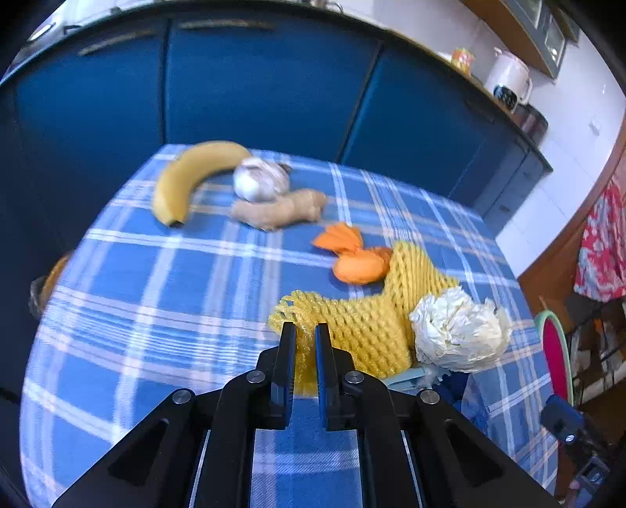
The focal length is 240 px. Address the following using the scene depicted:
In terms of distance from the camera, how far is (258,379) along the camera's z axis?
0.076 metres

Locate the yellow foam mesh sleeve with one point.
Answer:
(364, 321)

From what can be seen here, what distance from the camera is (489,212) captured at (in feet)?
2.980

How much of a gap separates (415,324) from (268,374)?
0.097 m

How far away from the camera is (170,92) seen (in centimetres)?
28.5

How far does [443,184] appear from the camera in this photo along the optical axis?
2.213 feet

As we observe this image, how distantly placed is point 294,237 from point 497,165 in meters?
0.929

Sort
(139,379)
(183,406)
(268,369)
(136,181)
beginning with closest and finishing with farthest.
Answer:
(183,406)
(268,369)
(139,379)
(136,181)

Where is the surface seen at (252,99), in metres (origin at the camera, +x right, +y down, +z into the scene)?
(-0.100, -0.304, 0.354)

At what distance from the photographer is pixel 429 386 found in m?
0.138

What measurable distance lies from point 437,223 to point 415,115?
1.140ft

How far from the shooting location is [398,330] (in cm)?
13.5

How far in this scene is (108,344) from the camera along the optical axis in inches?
4.47

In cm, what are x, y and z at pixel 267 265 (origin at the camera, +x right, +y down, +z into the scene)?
(-3.1, -0.1, 18.7)

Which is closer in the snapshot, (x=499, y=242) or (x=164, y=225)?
(x=164, y=225)

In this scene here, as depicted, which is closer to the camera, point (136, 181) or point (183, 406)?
point (183, 406)

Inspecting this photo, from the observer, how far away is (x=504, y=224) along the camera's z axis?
1.073 m

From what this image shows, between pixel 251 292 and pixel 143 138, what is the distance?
0.409 meters
